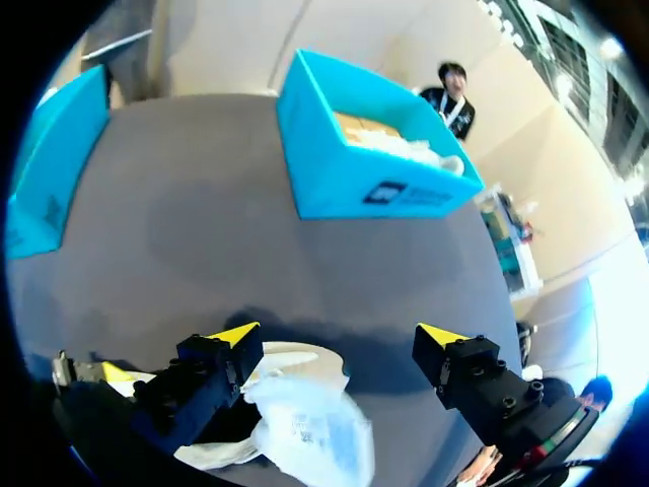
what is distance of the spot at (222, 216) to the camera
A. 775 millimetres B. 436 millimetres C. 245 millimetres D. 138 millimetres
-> C
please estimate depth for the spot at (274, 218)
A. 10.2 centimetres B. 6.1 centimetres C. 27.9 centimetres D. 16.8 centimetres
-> C
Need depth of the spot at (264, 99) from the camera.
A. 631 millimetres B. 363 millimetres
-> B
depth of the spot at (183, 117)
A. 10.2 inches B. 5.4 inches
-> A
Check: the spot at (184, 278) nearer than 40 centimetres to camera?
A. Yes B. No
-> A
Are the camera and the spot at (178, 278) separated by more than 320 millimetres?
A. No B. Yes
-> A
